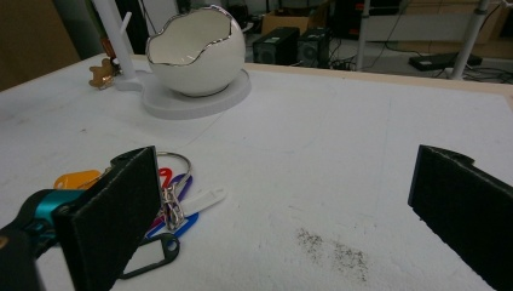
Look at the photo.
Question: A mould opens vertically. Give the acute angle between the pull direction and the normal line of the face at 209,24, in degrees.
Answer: 77°

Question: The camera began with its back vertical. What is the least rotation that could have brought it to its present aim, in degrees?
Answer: 37°

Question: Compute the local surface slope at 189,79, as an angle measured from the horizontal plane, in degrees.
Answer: 70°

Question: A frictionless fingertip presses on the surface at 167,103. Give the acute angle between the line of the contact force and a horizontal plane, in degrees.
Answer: 88°

